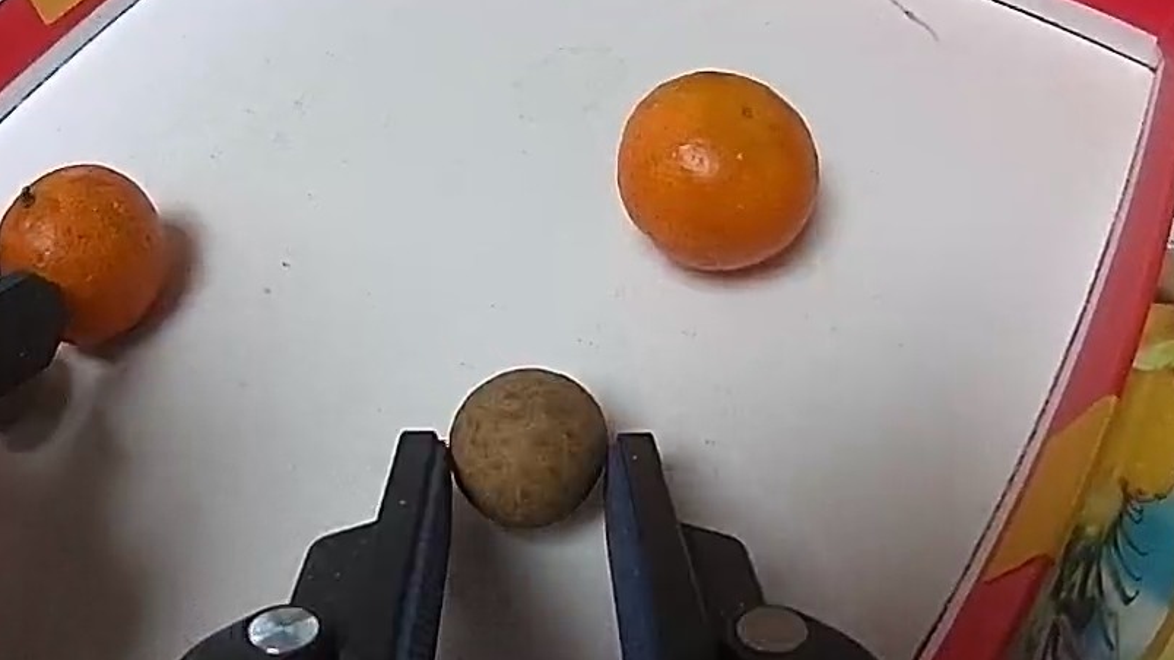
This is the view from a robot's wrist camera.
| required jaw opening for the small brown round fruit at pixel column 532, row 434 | 2.1 cm |
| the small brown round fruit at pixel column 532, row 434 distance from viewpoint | 11.6 cm |
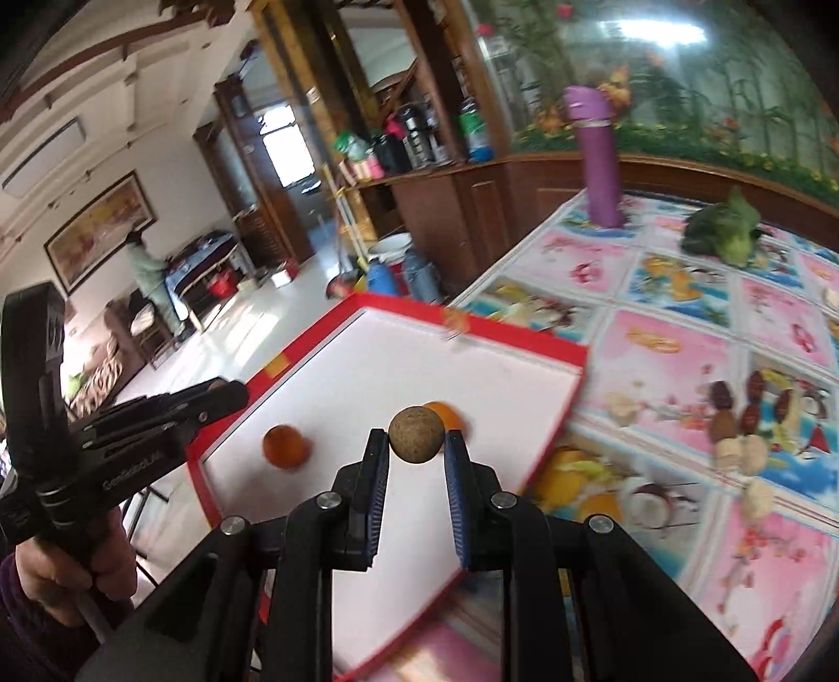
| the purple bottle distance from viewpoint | 29.7 cm |
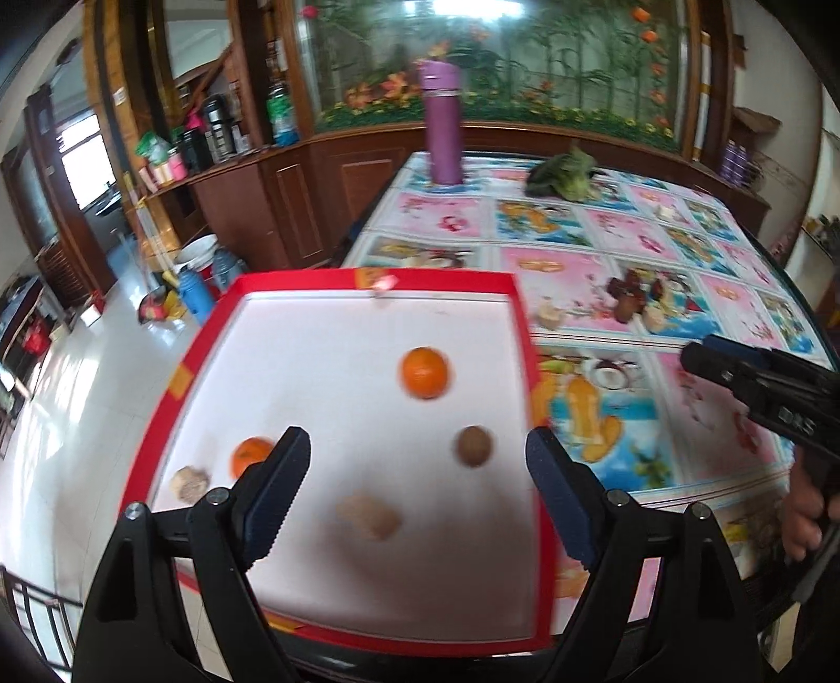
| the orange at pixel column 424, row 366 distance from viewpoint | 19.6 cm |
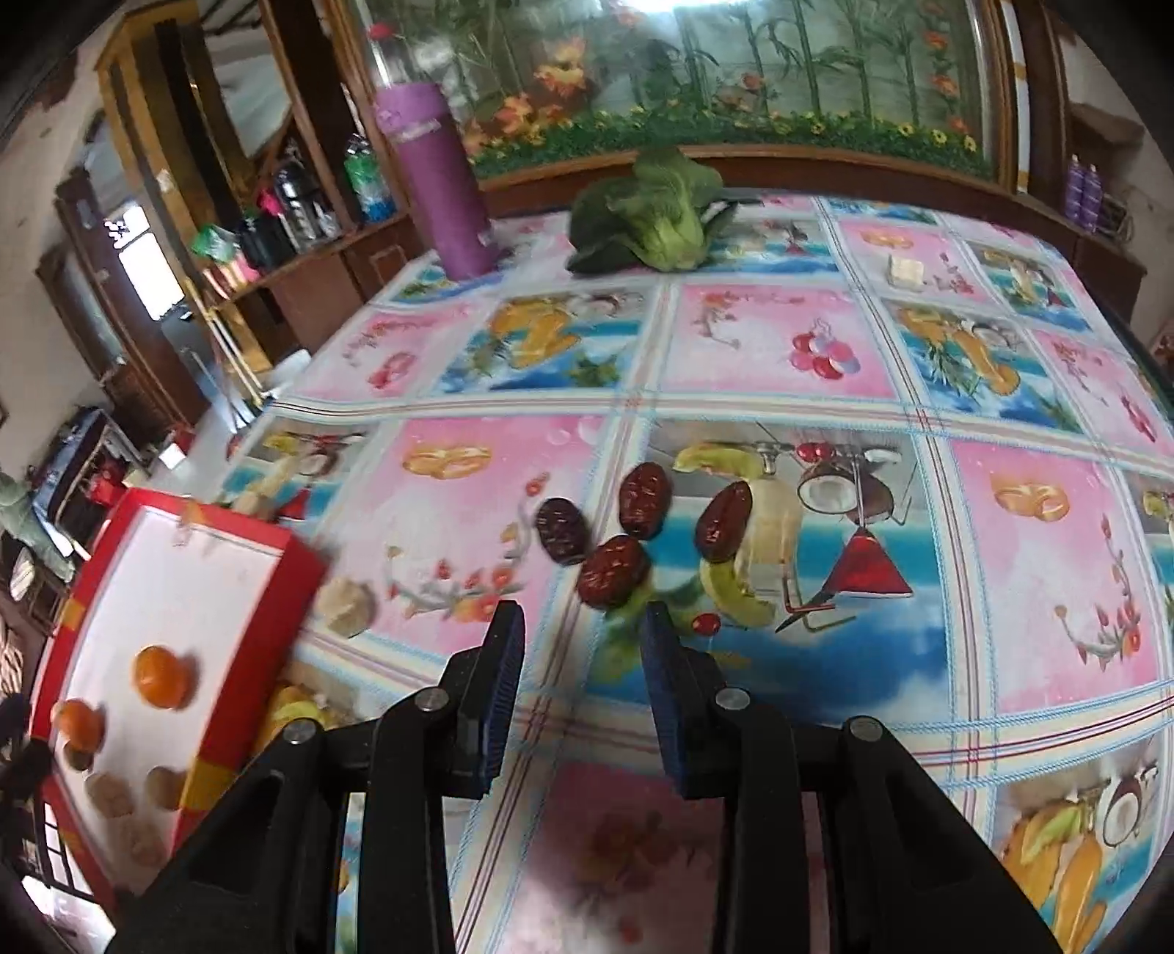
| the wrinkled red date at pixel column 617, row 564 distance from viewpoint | 14.7 cm |
